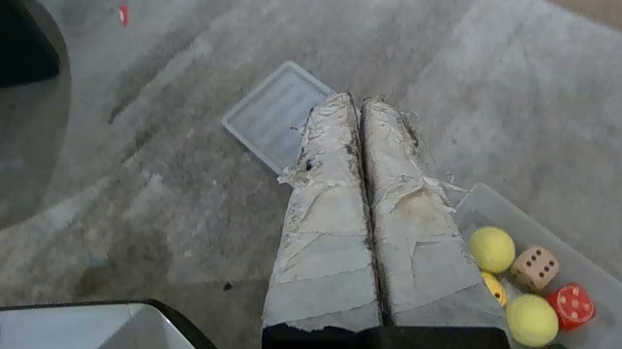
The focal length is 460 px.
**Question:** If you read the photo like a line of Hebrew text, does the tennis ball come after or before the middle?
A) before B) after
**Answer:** A

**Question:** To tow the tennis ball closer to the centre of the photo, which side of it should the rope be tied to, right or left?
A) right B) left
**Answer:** B

